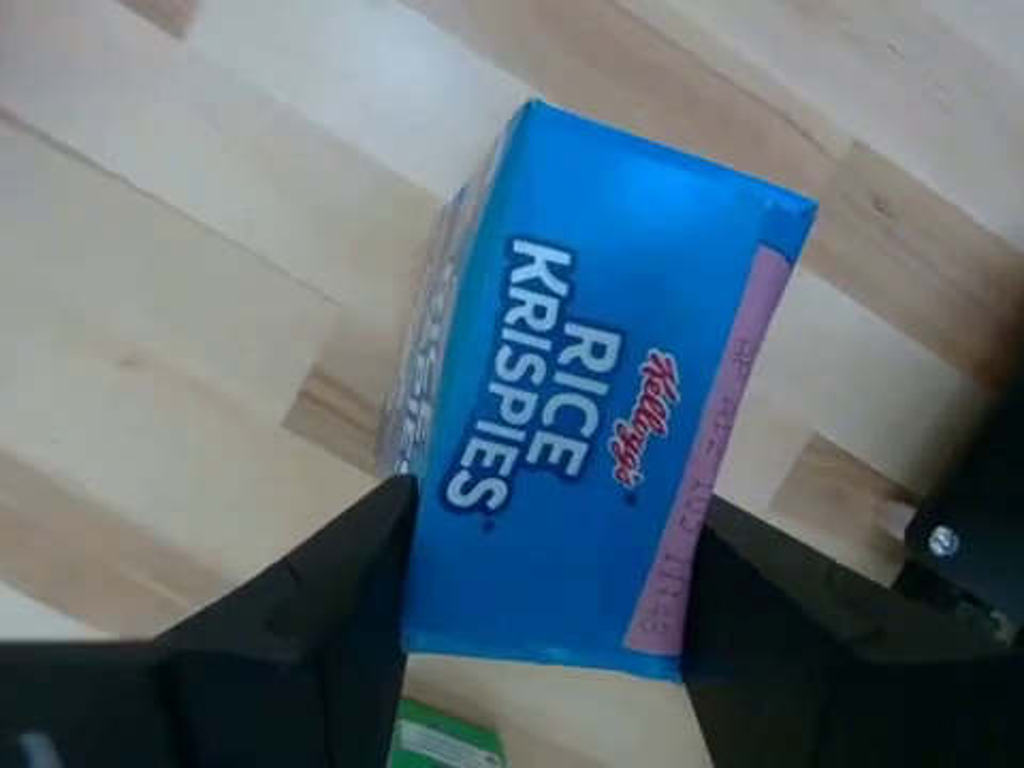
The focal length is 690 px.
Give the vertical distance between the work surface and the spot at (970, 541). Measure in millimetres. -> 23 millimetres.
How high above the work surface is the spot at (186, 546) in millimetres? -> 0 millimetres.
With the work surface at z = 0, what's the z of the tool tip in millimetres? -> 114 millimetres.
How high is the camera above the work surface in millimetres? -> 219 millimetres.
